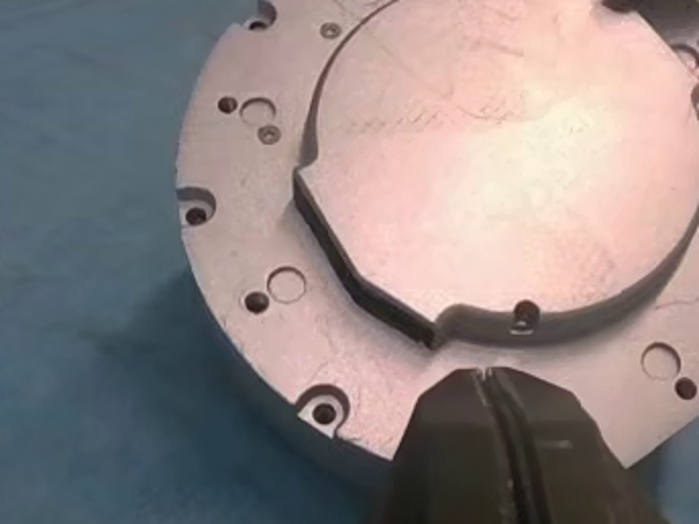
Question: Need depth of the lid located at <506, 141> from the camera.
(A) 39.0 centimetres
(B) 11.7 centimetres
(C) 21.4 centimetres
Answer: B

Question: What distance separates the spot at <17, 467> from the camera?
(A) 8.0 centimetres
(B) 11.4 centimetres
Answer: B

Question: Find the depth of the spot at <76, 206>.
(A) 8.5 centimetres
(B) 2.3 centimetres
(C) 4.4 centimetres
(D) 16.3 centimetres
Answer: D

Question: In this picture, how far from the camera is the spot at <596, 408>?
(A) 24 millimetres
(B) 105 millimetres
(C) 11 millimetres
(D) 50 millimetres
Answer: B

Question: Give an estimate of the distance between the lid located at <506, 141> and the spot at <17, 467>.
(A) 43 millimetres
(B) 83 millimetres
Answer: B

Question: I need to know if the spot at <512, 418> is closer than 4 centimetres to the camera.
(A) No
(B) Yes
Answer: A

